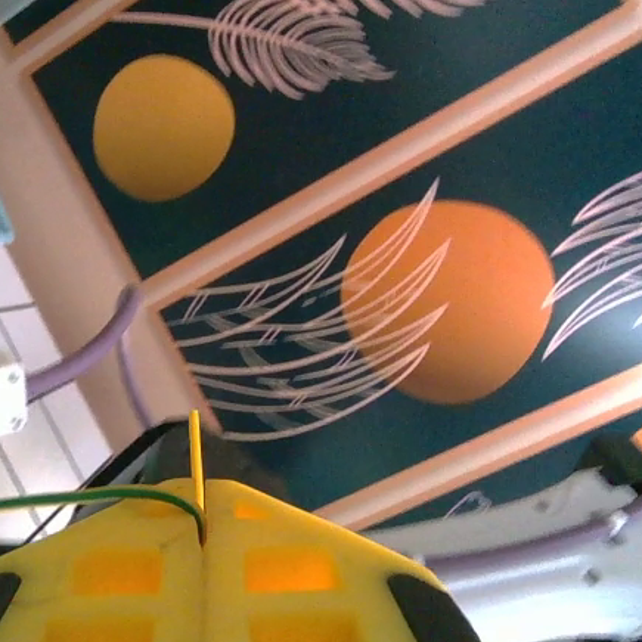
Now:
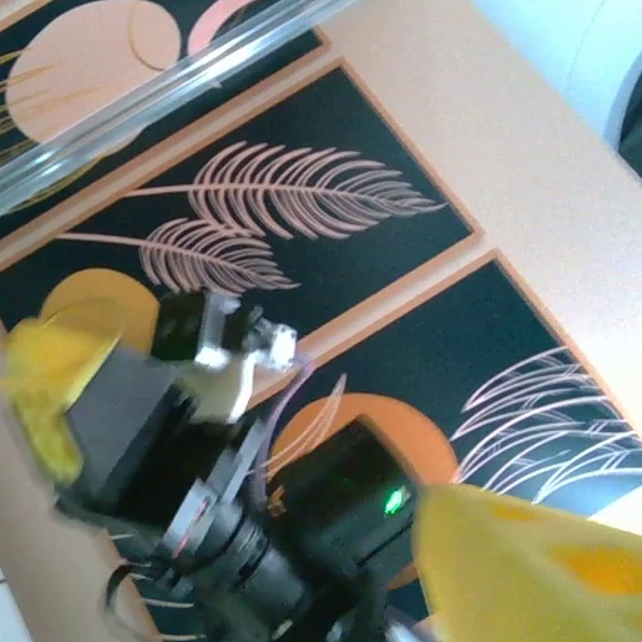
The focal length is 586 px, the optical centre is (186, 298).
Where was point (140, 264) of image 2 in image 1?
[209, 51]
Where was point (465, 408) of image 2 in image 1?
[576, 219]
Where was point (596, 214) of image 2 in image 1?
out of view
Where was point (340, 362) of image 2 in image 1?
[435, 164]
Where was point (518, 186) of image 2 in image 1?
out of view
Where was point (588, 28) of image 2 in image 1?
out of view
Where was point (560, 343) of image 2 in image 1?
out of view
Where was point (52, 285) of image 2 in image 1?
[108, 77]
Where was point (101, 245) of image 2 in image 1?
[163, 28]
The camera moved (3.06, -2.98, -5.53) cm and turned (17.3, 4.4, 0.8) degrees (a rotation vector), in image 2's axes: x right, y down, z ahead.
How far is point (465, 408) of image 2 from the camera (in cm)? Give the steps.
Match in image 1: (576, 219)
Lens distortion: small
With the camera's turn undone = (576, 219) rotated by (-17.3, -4.4, -0.8) degrees = (515, 392)
Parallax in x = 515 − 465 = 50 px
Pixels from centre = 515 − 186 = 329 px
Depth = (focal length × move right − pixels from centre × move ahead) / parallax = (586 × 3.06 − 329 × (-5.53)) / 50 = (1793.16 − (-1819.37)) / 50 = 3612.53 / 50 = 72.3 cm
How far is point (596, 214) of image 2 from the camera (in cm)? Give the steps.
Match in image 1: out of view, so can't triangulate
Depth by eye ≈ 73.7 cm
